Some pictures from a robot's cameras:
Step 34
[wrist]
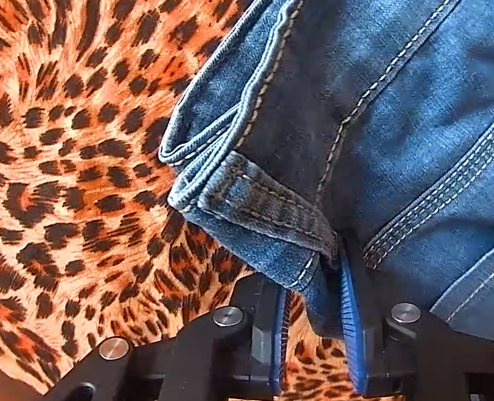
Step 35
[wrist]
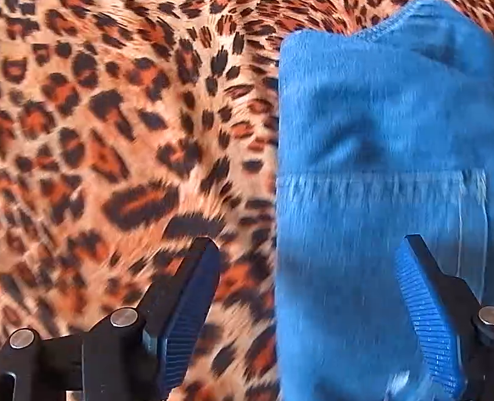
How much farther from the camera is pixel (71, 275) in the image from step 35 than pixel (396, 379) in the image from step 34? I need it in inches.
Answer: 5.0 in
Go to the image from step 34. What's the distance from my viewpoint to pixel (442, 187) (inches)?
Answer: 4.4 in
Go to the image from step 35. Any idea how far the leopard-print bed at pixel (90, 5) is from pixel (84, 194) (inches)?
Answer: 4.7 in
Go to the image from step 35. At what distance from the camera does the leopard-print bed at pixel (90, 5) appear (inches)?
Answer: 8.0 in
